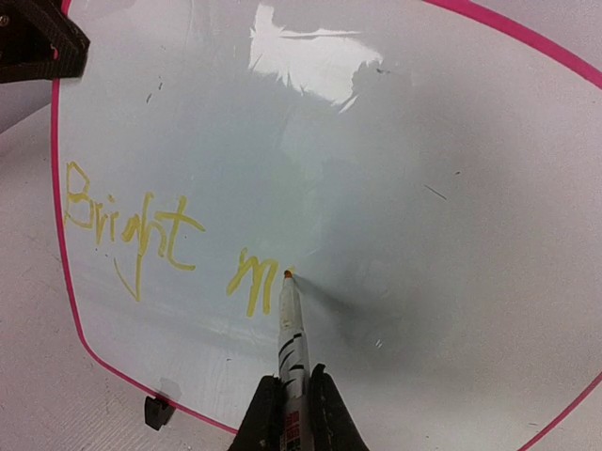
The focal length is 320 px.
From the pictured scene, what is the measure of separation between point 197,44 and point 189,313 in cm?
13.7

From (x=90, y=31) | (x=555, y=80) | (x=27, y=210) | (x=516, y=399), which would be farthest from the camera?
(x=27, y=210)

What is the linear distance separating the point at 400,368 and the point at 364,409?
4.3 cm

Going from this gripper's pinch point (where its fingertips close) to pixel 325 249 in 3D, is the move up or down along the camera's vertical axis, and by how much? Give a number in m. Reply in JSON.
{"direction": "up", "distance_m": 0.042}

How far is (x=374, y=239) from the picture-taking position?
0.131 meters

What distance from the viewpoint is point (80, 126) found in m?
0.138

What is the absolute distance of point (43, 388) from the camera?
0.214m

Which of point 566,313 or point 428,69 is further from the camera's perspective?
point 566,313

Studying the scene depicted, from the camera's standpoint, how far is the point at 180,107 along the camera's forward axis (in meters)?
0.125

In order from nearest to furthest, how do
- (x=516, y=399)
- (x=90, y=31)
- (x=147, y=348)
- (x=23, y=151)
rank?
(x=90, y=31), (x=516, y=399), (x=147, y=348), (x=23, y=151)

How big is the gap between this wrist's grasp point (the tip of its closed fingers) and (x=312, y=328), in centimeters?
6.3

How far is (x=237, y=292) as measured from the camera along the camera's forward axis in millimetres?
157

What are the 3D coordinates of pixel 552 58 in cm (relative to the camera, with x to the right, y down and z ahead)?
(9.7, -6.3, 8.3)

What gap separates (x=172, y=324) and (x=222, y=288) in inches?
1.97

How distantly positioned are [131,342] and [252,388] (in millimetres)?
91

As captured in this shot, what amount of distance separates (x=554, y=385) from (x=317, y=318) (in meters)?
0.165

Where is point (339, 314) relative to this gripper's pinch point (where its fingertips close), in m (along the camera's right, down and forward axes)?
(0.019, -0.010, 0.056)

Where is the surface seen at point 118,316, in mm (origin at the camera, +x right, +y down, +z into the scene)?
(-118, 60, 190)

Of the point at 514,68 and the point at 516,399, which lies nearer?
the point at 514,68

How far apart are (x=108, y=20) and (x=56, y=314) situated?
28.3cm

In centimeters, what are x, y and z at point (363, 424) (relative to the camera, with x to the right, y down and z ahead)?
(4.6, 12.9, 18.2)

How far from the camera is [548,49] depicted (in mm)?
82

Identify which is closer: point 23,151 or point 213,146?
point 213,146

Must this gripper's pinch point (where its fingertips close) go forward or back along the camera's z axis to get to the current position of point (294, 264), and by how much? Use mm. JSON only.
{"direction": "forward", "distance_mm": 50}

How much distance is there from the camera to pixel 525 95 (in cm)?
9.3

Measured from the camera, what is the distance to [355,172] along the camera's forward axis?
0.121m

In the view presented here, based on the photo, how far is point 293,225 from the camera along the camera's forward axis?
136mm
